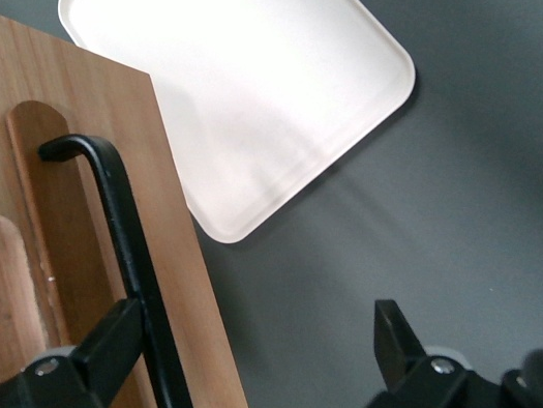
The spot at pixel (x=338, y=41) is 0 millimetres above the table.
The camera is 394 millimetres above the table.
